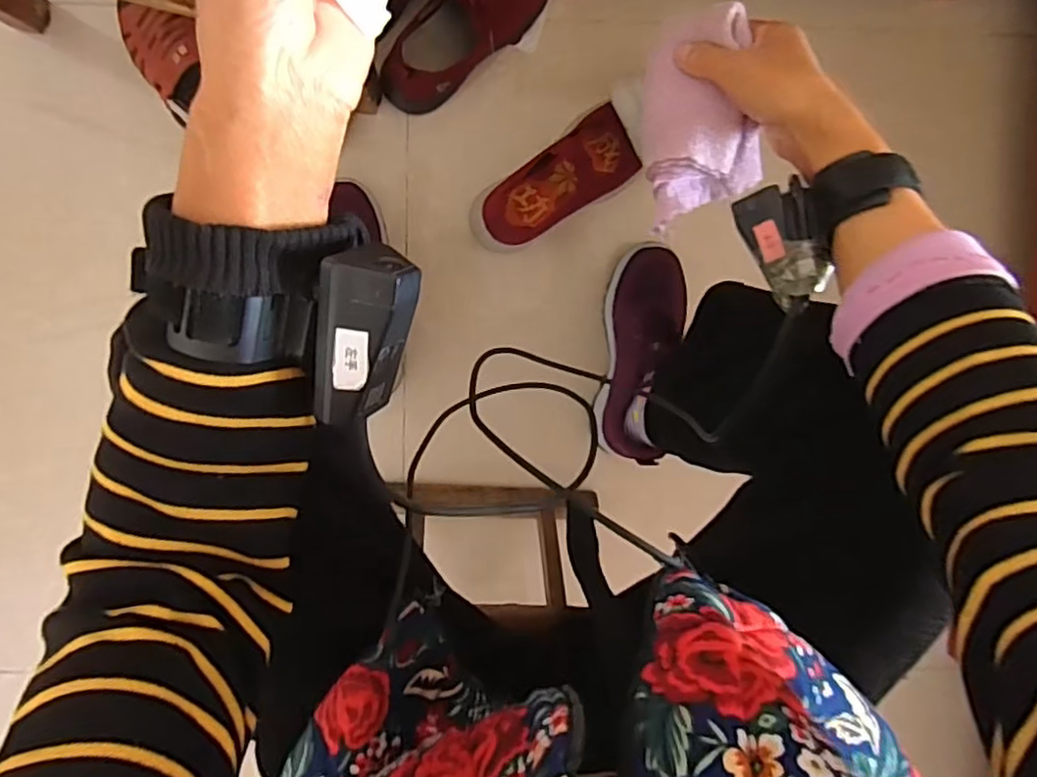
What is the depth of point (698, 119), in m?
0.431
